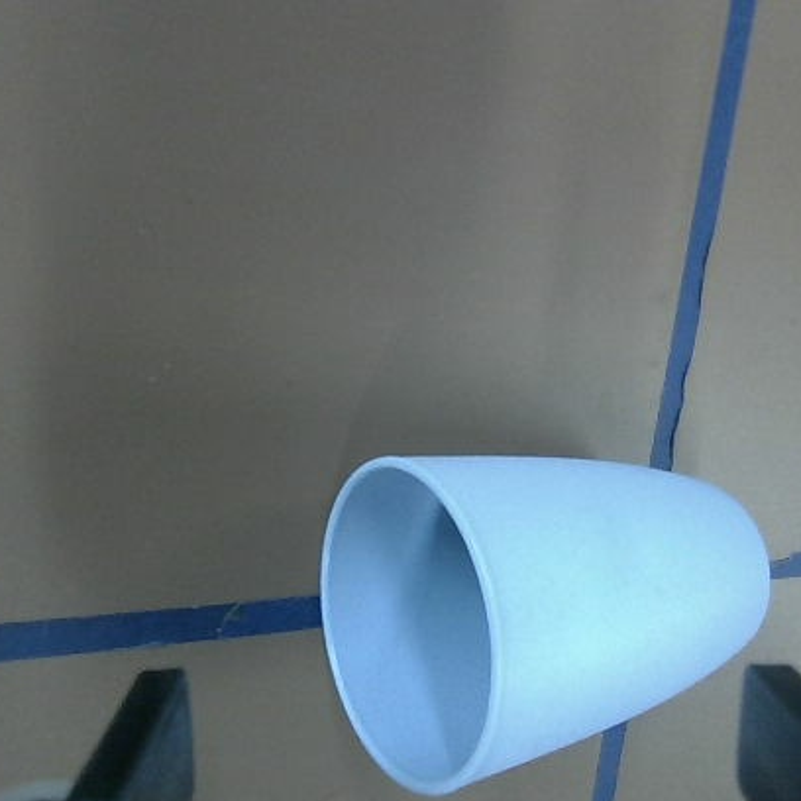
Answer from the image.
How far does the arm still need to advance before the fingertips are even with the cup?
approximately 0.8 inches
Looking at the image, is the cup situated on the gripper's left or right?
right
